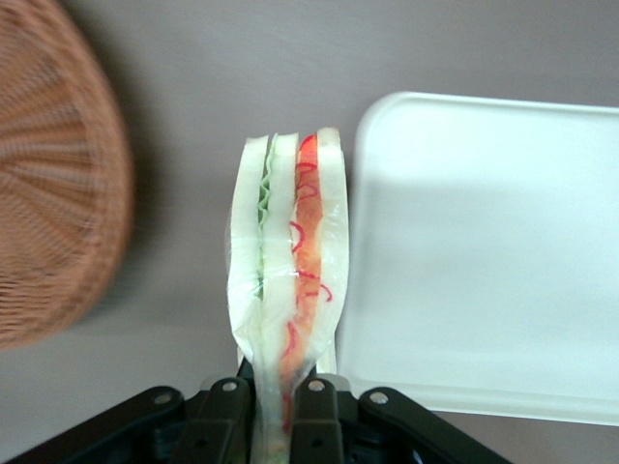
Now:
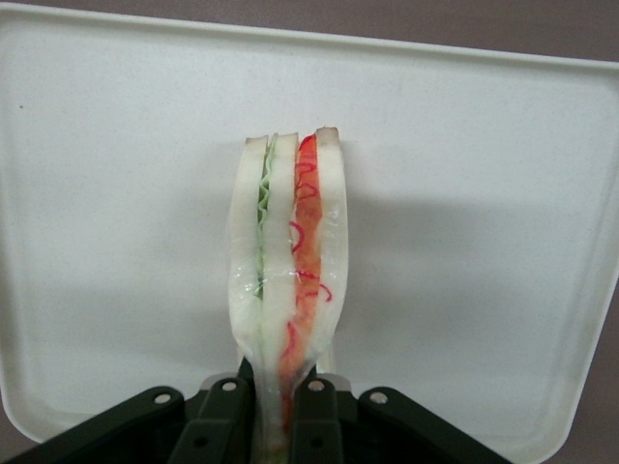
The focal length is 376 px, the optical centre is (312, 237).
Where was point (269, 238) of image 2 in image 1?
moved
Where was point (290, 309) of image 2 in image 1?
moved
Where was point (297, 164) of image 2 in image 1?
moved
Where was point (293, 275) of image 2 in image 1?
moved
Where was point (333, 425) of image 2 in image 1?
on the gripper
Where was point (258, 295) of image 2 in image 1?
moved
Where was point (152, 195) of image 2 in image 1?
[473, 222]
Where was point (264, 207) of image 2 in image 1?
moved
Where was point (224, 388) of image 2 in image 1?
on the gripper
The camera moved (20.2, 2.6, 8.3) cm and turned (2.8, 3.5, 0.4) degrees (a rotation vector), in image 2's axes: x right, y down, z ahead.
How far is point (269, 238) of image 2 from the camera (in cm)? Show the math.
In image 1: it moved, so can't triangulate
Depth by eye ≈ 14.3 cm
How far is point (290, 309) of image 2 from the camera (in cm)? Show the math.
In image 1: it moved, so can't triangulate
Depth by eye ≈ 13.3 cm
